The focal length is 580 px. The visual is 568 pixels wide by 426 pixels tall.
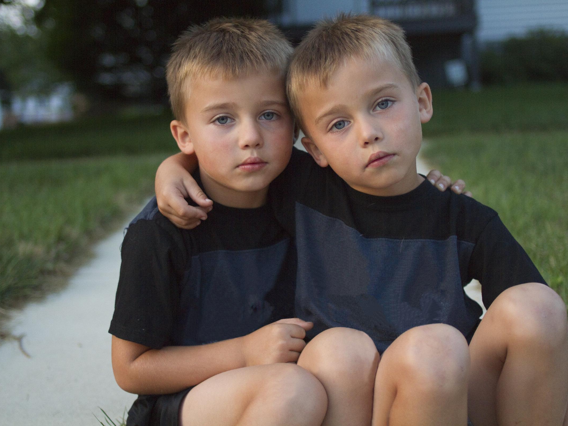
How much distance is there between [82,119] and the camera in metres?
15.2

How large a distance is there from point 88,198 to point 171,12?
10787 millimetres

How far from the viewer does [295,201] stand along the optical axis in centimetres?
164

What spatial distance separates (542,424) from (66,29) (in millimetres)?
15456

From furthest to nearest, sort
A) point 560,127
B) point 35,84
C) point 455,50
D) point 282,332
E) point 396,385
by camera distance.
point 35,84 → point 455,50 → point 560,127 → point 282,332 → point 396,385

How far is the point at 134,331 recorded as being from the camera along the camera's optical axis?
1.38m

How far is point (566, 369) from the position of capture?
1201mm

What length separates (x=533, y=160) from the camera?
15.7 ft

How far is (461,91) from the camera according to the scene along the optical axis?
39.7ft

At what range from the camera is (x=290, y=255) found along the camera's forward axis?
5.57 ft

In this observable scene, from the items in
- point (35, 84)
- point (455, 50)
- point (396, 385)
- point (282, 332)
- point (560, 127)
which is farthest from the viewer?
point (35, 84)

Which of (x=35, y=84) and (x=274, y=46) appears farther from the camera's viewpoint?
(x=35, y=84)

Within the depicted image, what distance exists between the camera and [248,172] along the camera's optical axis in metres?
1.51

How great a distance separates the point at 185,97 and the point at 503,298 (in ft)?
3.19

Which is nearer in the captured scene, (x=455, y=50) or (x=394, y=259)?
(x=394, y=259)

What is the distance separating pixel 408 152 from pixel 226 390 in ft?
2.36

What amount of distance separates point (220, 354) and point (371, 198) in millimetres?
561

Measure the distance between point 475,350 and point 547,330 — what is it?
0.56 ft

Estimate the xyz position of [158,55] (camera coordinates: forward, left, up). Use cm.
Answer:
(1483, 323, 406)

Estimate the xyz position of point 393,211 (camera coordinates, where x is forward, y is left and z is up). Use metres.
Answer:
(1.51, -0.29, 0.00)

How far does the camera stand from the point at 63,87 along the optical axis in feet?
108

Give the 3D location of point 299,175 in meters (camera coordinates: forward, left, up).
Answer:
(1.67, -0.04, 0.11)
